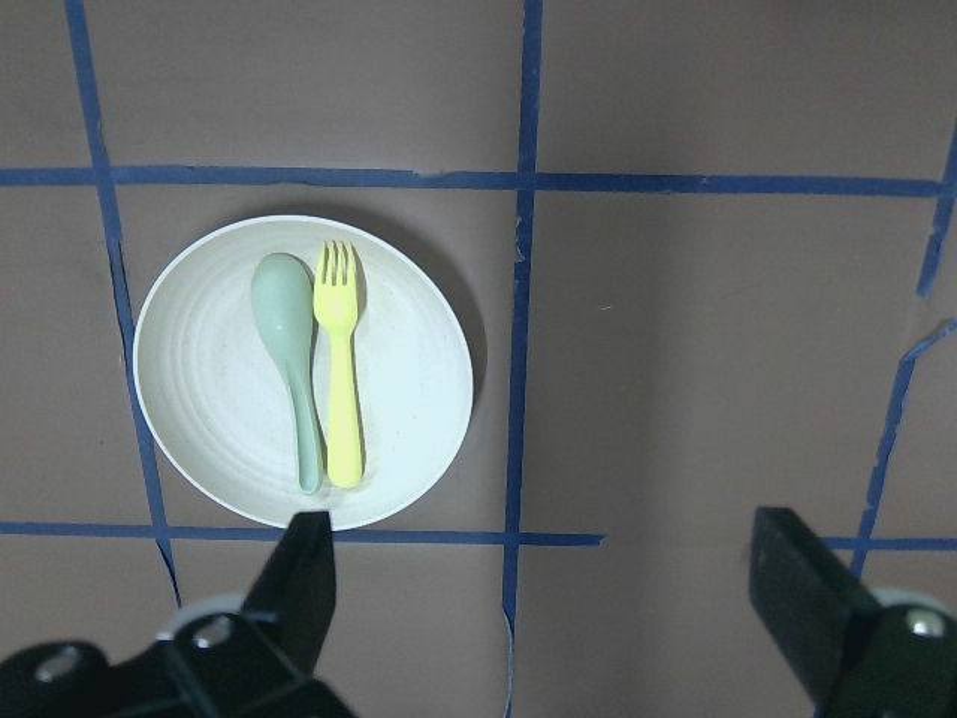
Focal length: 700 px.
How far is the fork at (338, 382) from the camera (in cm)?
44.2
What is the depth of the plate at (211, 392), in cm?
41.2
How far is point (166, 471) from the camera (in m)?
0.462
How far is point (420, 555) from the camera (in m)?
0.481
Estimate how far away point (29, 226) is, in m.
0.405
